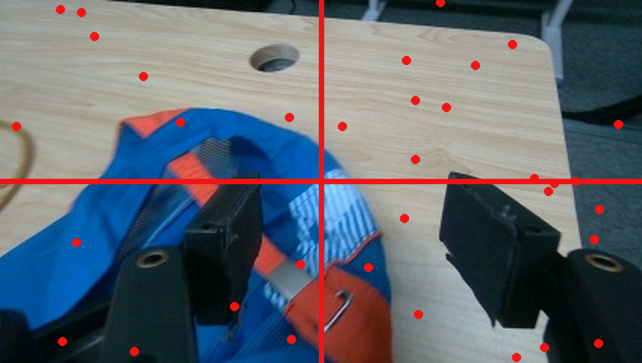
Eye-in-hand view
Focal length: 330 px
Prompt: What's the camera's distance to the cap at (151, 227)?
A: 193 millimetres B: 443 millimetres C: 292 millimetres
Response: A

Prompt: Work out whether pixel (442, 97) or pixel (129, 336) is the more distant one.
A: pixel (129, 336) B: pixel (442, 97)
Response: B

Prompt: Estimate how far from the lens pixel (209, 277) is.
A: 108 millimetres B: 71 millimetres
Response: B

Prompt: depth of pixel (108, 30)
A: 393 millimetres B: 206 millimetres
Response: A

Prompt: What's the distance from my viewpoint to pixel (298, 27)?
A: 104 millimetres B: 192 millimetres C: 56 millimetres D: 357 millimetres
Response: D

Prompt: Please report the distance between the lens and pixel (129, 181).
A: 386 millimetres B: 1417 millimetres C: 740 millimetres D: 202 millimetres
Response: D

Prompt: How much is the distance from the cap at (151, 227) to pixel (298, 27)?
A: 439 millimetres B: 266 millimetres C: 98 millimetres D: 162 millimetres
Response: B

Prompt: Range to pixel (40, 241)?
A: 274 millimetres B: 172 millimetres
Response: B

